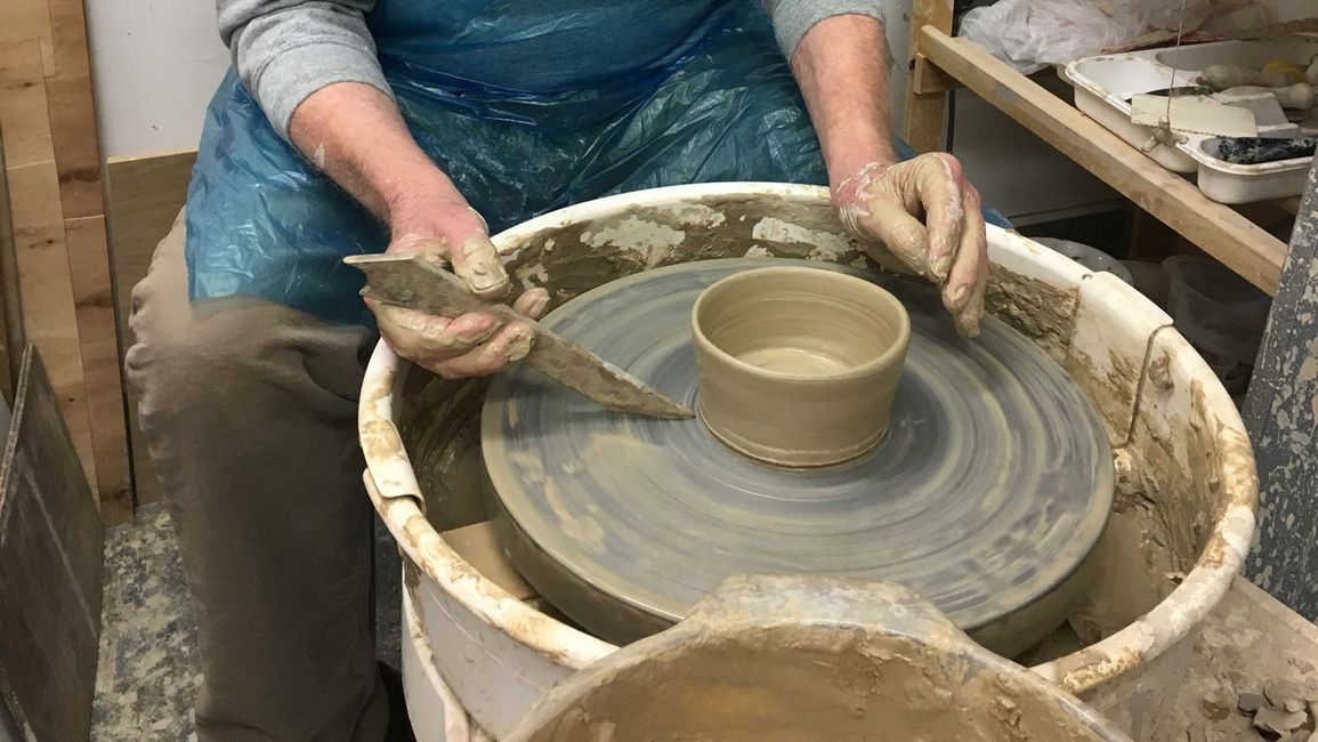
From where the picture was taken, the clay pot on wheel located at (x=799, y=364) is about 95 cm away.
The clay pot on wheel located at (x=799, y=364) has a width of 10 cm.
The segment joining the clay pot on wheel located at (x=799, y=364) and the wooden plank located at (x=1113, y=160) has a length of 39 cm.
